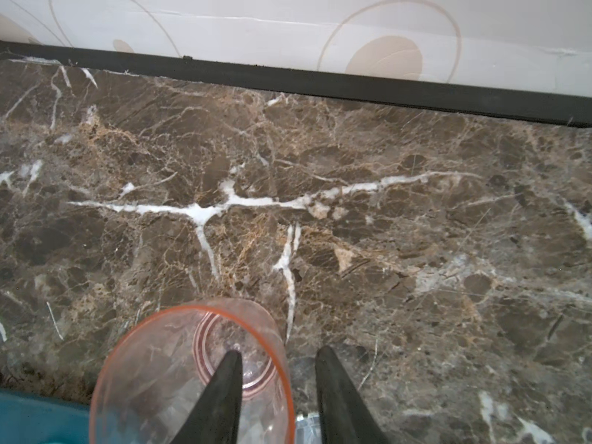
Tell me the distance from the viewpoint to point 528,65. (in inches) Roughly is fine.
It's 7 in away.
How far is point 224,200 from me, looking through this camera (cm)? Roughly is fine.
The camera is 17 cm from point 224,200.
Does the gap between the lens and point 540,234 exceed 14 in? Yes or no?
no
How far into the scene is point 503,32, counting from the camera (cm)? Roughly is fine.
17 cm from the camera.
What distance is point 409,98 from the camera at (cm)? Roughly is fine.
19 cm or so.
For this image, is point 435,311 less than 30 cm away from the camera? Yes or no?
yes
